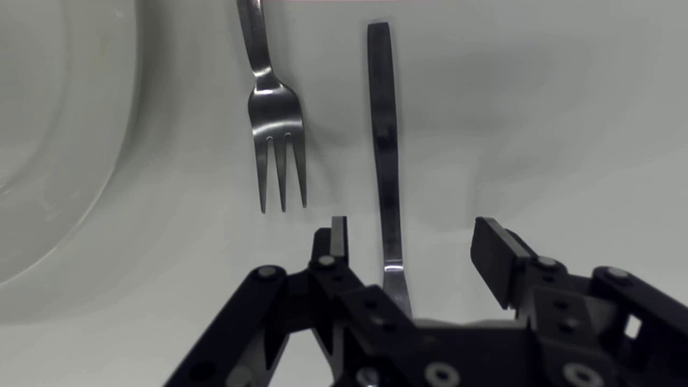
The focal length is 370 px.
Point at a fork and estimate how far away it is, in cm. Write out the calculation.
Pixel: (275, 109)
Opposite edges: (248, 107), (299, 101)
Size in the image = sqrt((299 - 248)^2 + (107 - 101)^2) = 51 px
Real size: about 2.4 cm
Depth = focal length * real size / size in the image = 370 * 2.4 / 51 = 17.4 cm
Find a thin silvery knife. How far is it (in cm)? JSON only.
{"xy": [386, 156], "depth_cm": 17.5}
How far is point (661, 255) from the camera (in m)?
0.176
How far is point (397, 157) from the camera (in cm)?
17.4
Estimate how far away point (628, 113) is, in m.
0.167
